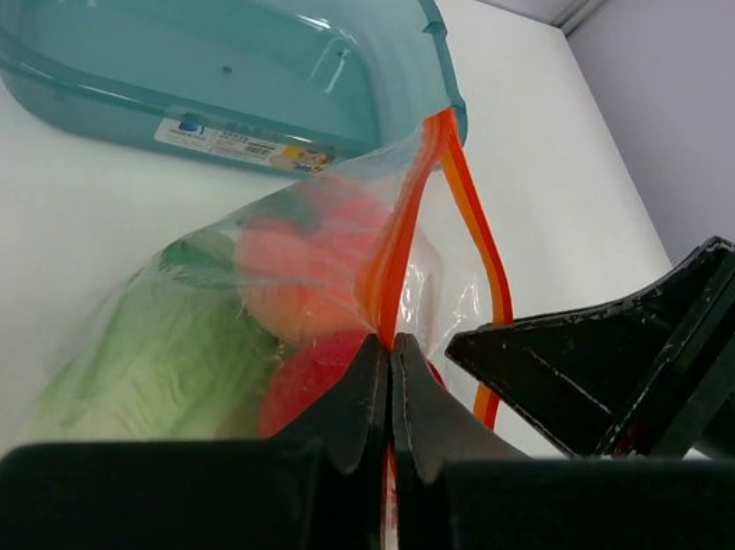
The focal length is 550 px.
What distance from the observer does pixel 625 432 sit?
197mm

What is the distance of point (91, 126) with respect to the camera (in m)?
0.359

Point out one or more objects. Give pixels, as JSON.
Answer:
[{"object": "green-white lettuce", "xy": [164, 353]}]

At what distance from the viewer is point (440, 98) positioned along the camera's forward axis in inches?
18.89

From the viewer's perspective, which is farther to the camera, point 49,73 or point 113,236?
point 113,236

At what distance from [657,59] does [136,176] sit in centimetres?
71.2

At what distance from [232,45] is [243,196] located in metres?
0.153

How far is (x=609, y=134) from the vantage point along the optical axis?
0.778 meters

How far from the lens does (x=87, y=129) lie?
0.361 metres

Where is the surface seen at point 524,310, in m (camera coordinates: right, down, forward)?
(0.153, 0.035, 0.526)

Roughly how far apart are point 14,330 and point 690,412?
0.335 m

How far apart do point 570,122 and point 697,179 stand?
0.185 metres

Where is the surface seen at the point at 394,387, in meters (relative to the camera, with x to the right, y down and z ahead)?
(0.005, 0.022, 0.106)

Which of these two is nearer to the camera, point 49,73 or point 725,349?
point 725,349

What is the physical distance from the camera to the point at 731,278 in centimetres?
18.3

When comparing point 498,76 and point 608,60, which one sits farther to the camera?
point 608,60

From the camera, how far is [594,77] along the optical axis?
82.6 centimetres

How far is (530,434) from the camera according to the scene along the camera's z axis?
468 millimetres
